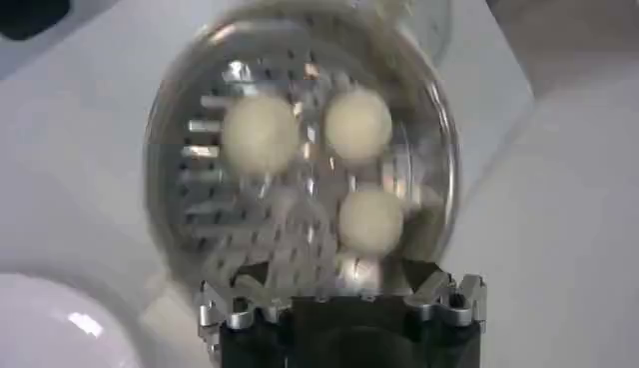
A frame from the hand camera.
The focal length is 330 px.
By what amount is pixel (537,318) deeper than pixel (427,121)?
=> The camera's distance to pixel (537,318) is greater than its distance to pixel (427,121) by 6.6 centimetres.
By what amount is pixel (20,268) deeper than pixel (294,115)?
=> The camera's distance to pixel (20,268) is greater than its distance to pixel (294,115) by 5.1 centimetres.
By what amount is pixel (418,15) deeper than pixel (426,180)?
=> The camera's distance to pixel (418,15) is greater than its distance to pixel (426,180) by 23.8 centimetres.
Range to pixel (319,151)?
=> From the lens, pixel (319,151) is about 33.1 centimetres away.
